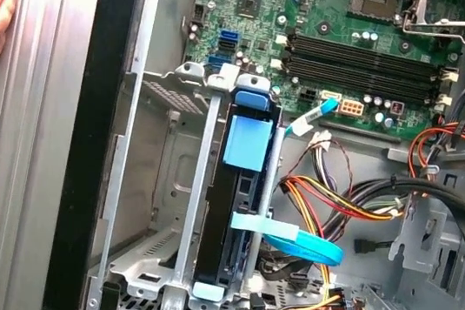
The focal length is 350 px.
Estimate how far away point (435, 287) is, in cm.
26.5
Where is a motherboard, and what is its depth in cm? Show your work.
Location: (326, 37)
Edges: (185, 59), (458, 59)
Size in pixels = 458 - 185 = 273 px
Actual size ≈ 24.5 cm
Depth = focal length * actual size / size in pixels = 350 * 24.5 / 273 = 31.4 cm
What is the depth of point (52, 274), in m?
0.173
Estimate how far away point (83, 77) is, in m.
0.166
